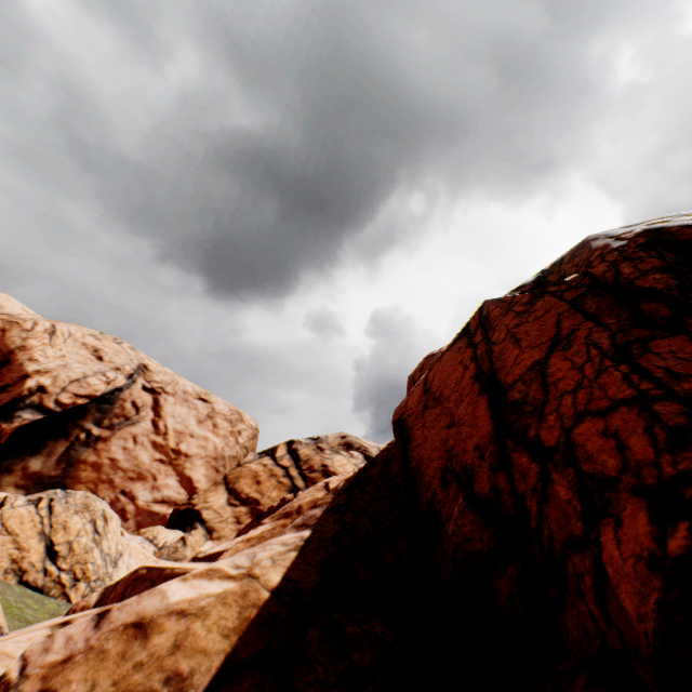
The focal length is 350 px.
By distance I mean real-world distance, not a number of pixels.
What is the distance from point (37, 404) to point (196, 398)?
13.6 meters

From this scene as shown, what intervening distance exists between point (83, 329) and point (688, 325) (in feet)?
153

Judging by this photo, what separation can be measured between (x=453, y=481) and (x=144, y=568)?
474 inches

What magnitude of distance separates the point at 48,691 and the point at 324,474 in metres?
30.4

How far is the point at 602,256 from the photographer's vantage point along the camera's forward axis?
33.0 ft

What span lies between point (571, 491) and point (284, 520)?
35.0ft

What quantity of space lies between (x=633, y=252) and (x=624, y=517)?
7.55 m

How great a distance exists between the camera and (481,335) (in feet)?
40.2

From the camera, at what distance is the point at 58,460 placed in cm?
2841

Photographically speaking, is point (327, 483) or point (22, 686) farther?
point (327, 483)

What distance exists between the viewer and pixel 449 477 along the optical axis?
1009cm

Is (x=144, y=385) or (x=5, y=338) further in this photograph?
(x=144, y=385)

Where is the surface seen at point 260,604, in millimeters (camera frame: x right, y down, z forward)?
(-1795, 5409, 7227)

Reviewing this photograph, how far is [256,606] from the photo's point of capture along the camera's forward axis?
7184 millimetres

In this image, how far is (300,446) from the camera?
3916 cm

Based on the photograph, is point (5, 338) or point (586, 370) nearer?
point (586, 370)

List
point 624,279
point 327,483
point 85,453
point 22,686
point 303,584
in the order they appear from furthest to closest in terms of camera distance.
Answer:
point 85,453 > point 327,483 > point 624,279 > point 303,584 > point 22,686

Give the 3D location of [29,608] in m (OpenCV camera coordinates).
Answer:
(-13.35, 11.07, 14.61)

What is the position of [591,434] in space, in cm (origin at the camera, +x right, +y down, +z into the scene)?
(475, 170, 668)

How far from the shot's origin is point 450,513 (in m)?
9.43

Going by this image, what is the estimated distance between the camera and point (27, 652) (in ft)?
20.2

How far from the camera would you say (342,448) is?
42906 mm

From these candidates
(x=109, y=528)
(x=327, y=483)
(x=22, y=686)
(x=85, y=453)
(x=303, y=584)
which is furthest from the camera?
(x=85, y=453)
